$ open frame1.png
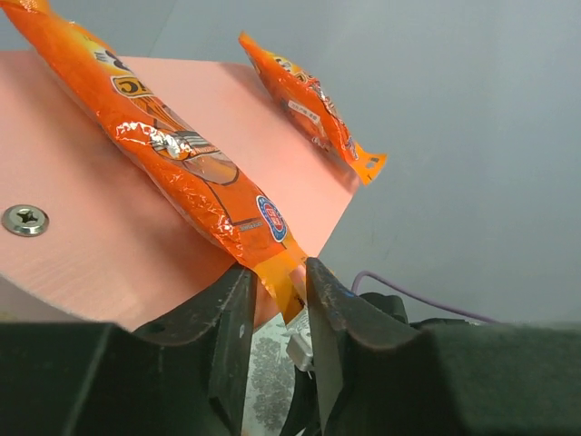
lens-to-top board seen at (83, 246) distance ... 12.0 cm
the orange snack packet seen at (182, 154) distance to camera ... 14.5 cm
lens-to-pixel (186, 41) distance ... 61.0 cm
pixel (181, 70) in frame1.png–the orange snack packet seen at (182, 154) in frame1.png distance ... 16.1 cm
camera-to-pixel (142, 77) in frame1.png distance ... 22.7 cm
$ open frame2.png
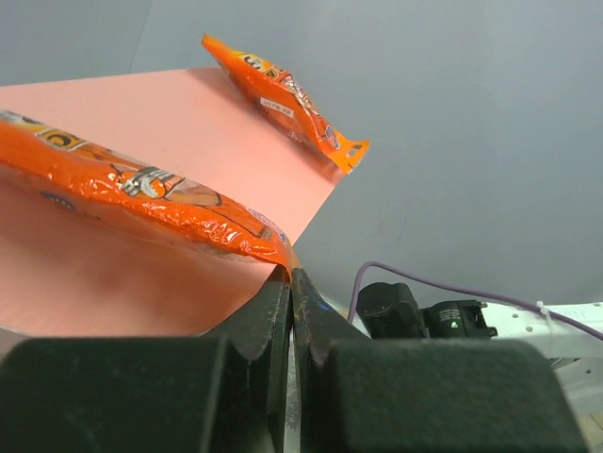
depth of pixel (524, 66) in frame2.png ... 54.3 cm
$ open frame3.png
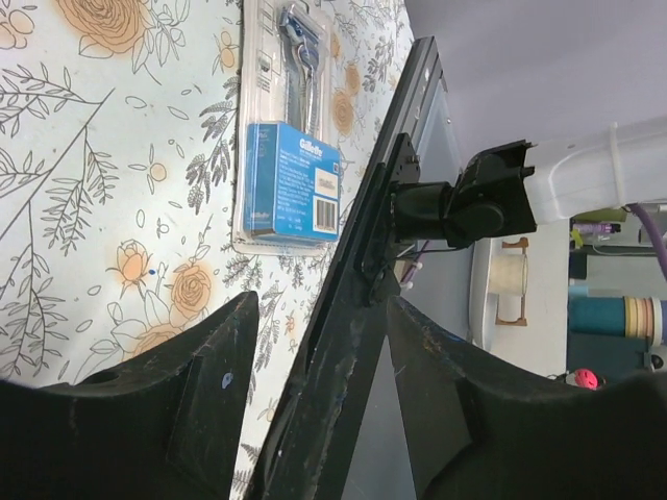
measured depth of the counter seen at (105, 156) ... 18.0 cm
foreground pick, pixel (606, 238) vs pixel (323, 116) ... pixel (323, 116)
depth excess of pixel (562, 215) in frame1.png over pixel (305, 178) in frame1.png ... 34.9 cm
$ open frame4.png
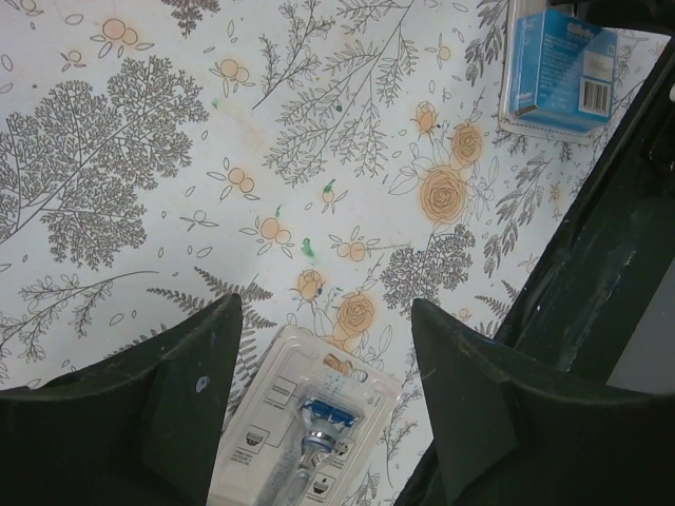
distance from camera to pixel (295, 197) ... 25.7 cm
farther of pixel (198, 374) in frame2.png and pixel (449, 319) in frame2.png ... pixel (449, 319) in frame2.png
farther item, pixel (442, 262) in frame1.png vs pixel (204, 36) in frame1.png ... pixel (442, 262) in frame1.png
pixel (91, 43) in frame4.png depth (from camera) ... 20.9 cm
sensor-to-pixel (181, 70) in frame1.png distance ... 27.3 cm
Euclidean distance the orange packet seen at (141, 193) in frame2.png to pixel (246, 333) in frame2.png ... 7.8 cm
